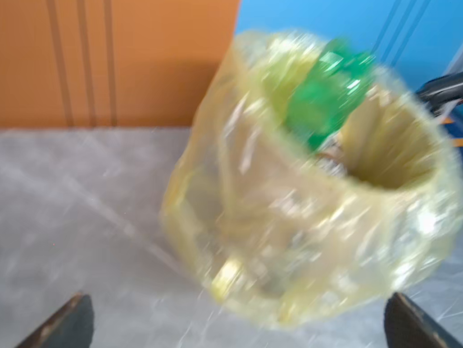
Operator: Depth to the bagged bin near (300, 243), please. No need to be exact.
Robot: 20 centimeters or so.
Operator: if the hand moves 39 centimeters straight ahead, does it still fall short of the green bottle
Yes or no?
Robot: No
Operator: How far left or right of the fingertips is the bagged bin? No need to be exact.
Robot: Looks like 4 centimeters right.
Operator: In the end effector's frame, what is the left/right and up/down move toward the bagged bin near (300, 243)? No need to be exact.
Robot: Go 4 centimeters right and 6 centimeters down.
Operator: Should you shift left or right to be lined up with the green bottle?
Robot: Easy: right.
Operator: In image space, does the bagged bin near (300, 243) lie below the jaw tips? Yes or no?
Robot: No.
